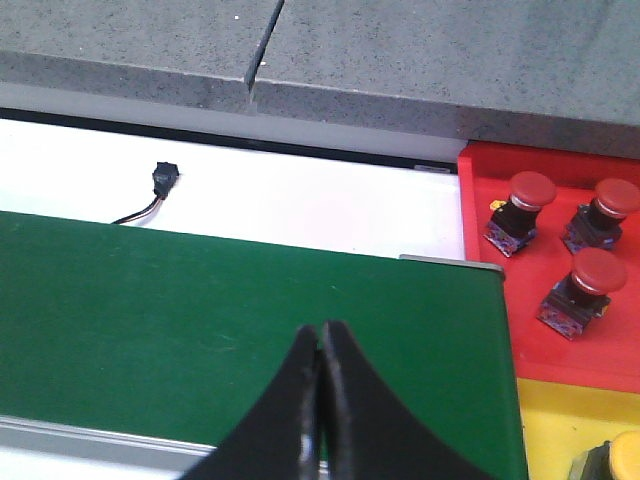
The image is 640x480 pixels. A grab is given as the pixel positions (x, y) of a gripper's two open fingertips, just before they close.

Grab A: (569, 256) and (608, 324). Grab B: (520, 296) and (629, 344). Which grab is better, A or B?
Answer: A

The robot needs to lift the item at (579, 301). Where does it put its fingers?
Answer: [[533, 264], [637, 310]]

